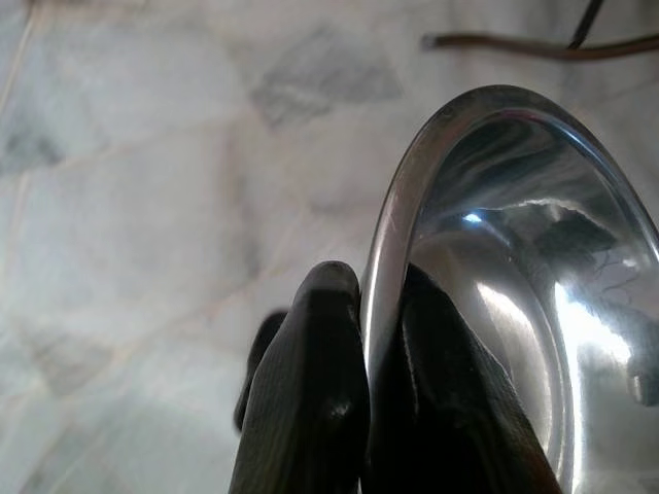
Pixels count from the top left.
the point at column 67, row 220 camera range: 62.2 cm
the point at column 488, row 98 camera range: 10.6 cm
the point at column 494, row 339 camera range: 15.9 cm
